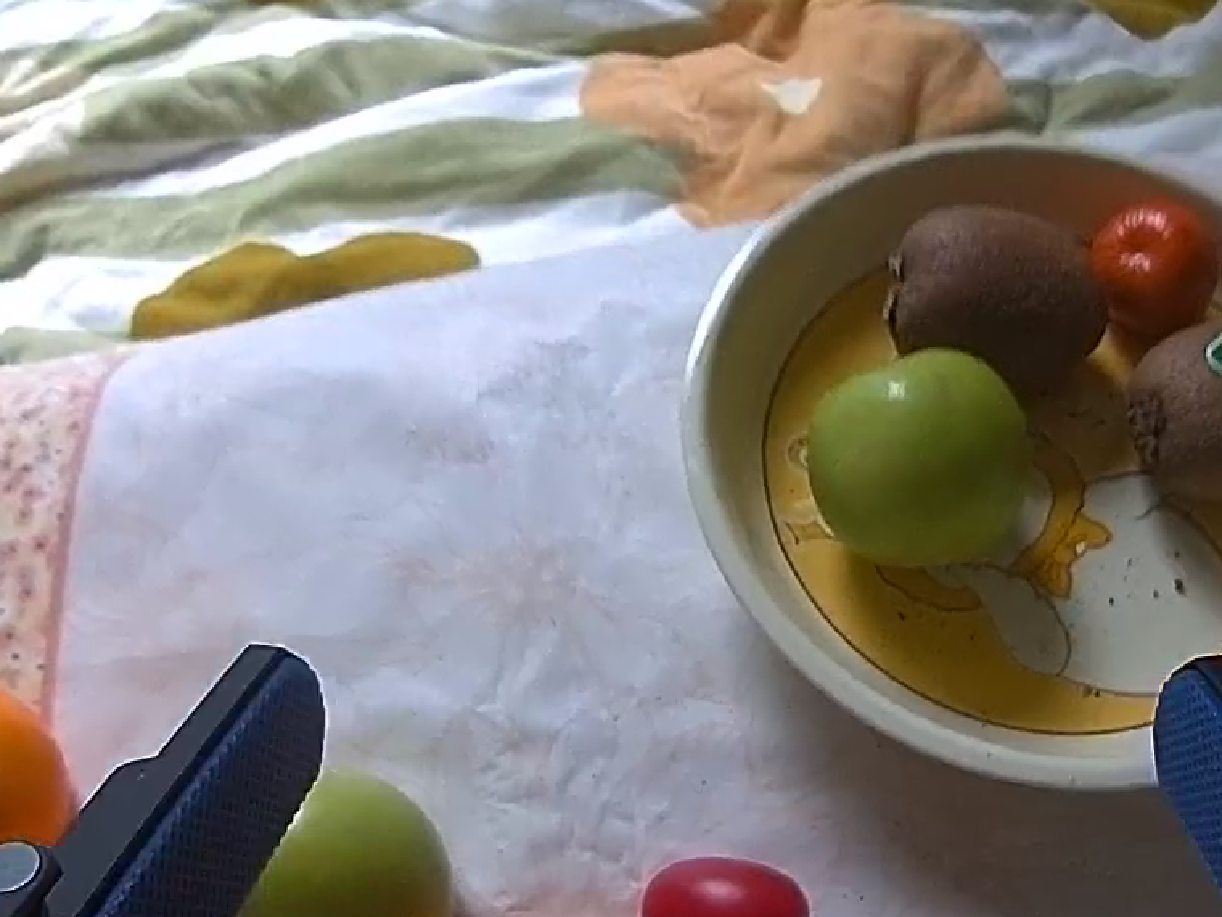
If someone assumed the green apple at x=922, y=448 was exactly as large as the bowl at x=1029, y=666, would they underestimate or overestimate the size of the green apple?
overestimate
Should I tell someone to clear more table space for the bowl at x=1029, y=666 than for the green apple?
yes
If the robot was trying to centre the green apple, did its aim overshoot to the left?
yes
